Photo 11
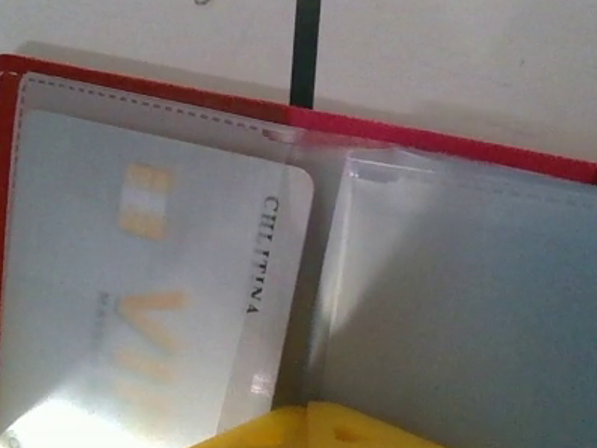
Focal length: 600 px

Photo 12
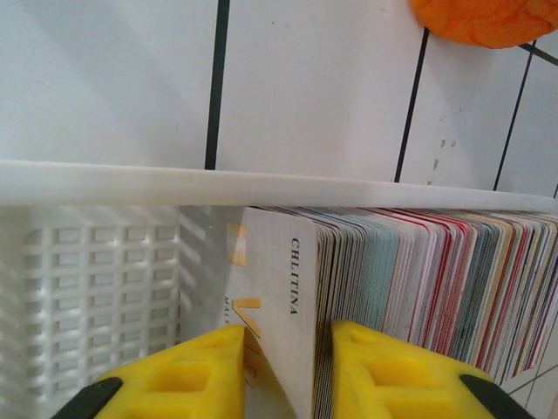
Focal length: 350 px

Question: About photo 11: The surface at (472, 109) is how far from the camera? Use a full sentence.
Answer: The distance between the camera and the surface at (472, 109) comes out to 0.084 metres.

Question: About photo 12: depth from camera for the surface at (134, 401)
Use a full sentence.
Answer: Relative to the camera, the surface at (134, 401) sits at a depth of 0.058 metres.

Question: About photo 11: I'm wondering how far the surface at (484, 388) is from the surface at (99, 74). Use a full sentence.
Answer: The 3D distance between the surface at (99, 74) and the surface at (484, 388) comes to 0.081 metres.

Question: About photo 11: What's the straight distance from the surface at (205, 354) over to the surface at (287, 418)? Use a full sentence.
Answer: The distance separating the surface at (205, 354) and the surface at (287, 418) is roughly 0.017 metres.

